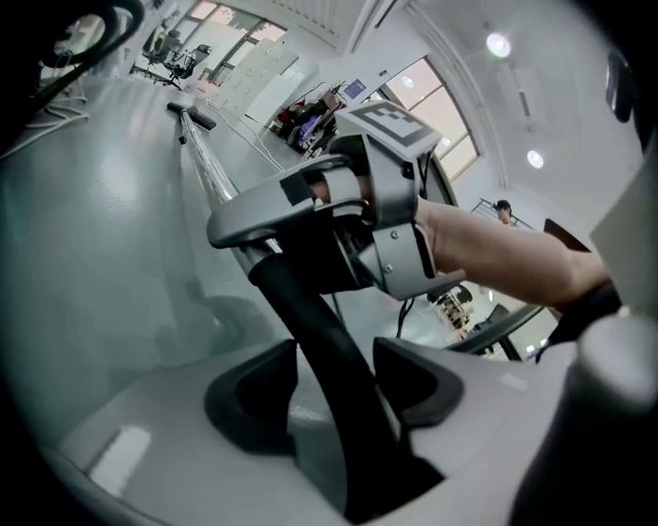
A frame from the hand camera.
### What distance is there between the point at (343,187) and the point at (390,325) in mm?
444 mm

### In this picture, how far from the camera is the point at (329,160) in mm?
103 mm

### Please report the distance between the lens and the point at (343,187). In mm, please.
107 mm

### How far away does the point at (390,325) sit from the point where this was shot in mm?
439 mm

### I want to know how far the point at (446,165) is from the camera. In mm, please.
3860 mm

